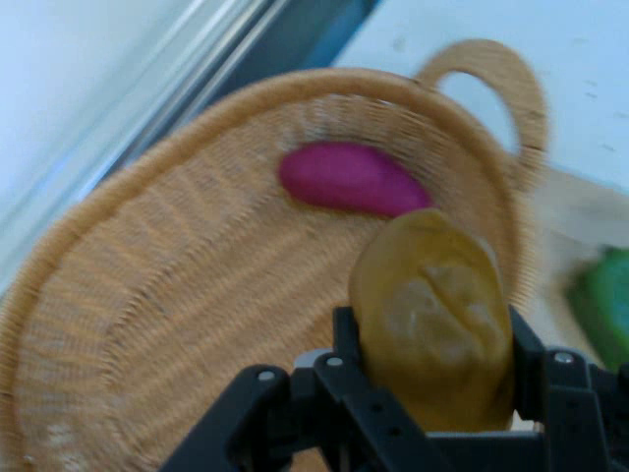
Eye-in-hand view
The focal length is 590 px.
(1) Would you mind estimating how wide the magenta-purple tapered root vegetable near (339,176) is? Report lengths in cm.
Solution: 4.5 centimetres
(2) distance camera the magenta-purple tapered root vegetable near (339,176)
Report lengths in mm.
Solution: 403 millimetres
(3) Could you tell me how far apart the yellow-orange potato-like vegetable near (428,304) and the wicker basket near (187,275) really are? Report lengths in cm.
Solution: 32.1 centimetres
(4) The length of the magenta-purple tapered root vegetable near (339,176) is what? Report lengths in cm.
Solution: 9.9 centimetres
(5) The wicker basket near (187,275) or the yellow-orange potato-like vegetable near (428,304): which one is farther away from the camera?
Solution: the wicker basket
